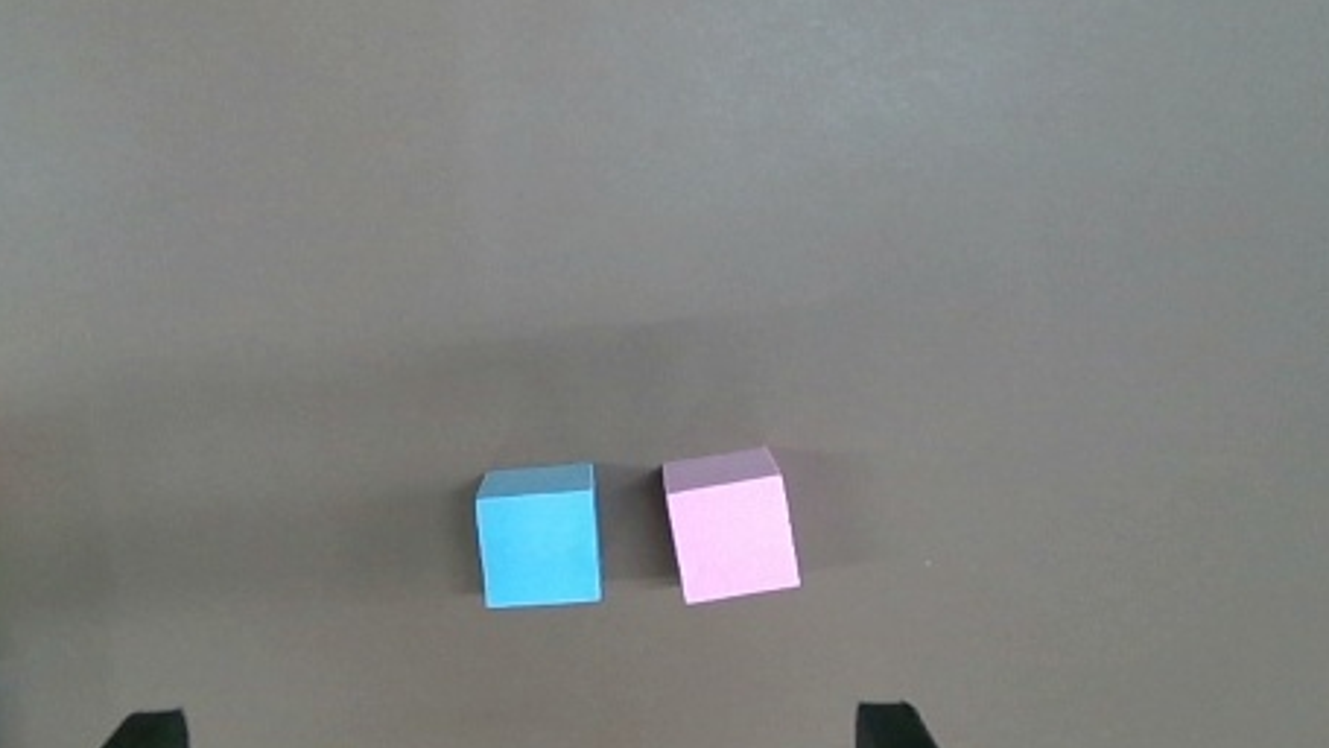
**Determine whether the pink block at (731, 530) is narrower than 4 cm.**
nope

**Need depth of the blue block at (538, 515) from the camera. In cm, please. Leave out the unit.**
58.8

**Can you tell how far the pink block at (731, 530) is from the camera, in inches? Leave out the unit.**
23.0

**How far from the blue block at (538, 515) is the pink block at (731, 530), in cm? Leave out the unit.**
10.0

